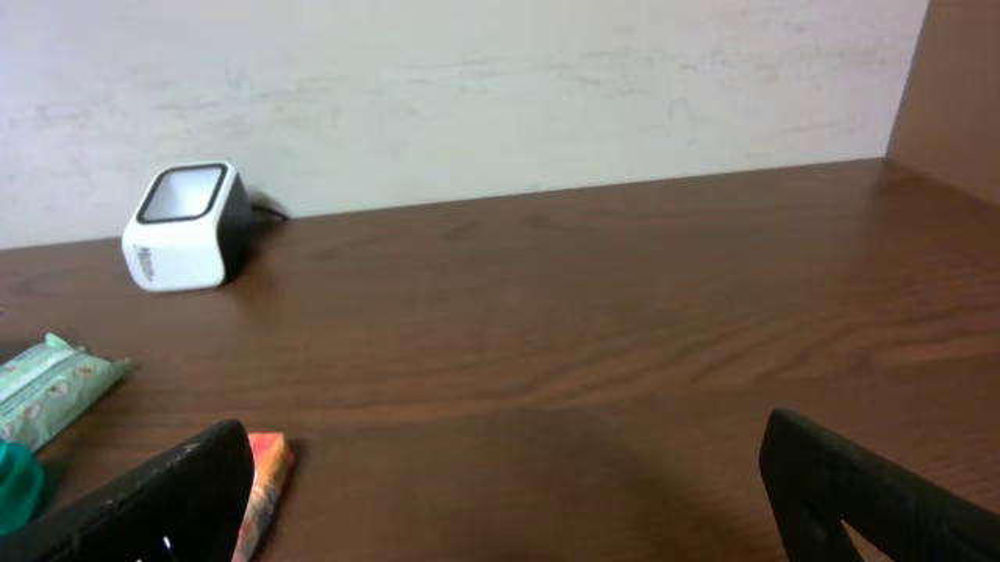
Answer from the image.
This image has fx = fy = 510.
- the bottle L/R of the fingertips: Left
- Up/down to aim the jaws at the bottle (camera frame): Down
